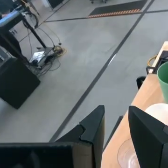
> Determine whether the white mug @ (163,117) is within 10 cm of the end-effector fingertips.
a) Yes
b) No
b
